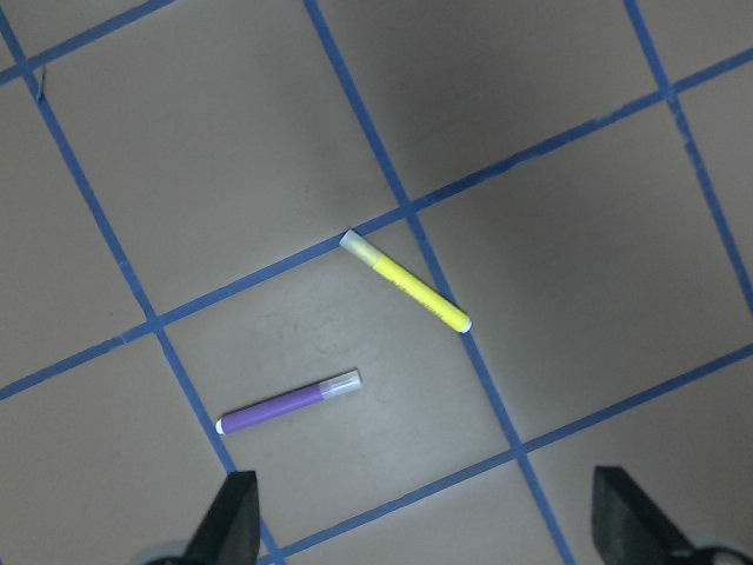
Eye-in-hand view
What distance is the purple pen at [327, 389] from the robot's fingertips? A rough figure will do.
=> Approx. 0.33 m.
